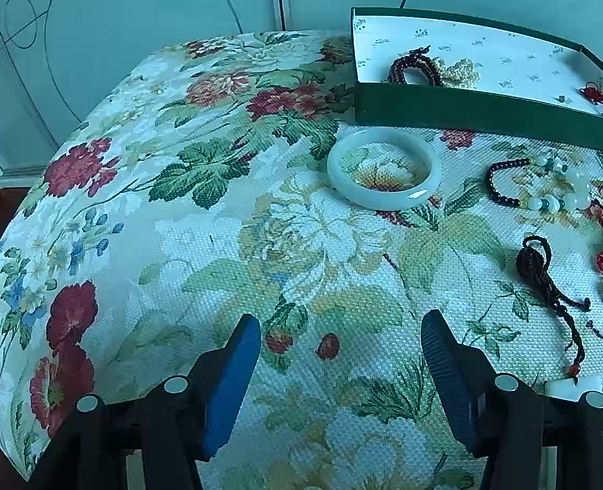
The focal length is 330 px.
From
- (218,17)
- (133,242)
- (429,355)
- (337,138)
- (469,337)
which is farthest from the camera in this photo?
(218,17)

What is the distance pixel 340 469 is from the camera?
0.108 m

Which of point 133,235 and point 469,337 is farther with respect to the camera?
point 133,235

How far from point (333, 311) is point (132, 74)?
399mm

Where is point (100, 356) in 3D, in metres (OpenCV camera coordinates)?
(-0.113, 0.061, 0.148)

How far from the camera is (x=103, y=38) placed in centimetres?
42.8

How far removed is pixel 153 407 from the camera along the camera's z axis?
0.228 ft

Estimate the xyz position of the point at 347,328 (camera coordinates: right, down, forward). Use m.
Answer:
(0.020, 0.038, 0.143)

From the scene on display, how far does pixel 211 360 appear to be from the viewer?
9.3 cm

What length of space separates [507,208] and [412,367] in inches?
4.51

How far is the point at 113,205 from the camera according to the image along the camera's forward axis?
0.696 feet

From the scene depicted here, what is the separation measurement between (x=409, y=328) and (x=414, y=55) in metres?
0.246

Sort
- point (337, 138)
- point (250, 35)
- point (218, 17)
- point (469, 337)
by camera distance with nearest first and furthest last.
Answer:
point (469, 337)
point (337, 138)
point (250, 35)
point (218, 17)

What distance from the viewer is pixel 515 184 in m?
0.177

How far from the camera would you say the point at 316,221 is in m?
0.179

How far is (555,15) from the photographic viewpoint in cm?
25.1

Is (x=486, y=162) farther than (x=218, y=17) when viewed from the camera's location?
No

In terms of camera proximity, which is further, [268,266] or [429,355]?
[268,266]

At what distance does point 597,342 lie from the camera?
0.113m

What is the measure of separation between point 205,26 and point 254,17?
0.083 meters

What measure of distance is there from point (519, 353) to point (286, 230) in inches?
5.33

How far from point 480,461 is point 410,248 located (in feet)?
0.362

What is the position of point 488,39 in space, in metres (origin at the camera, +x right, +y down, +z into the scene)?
(0.225, -0.259, 0.299)
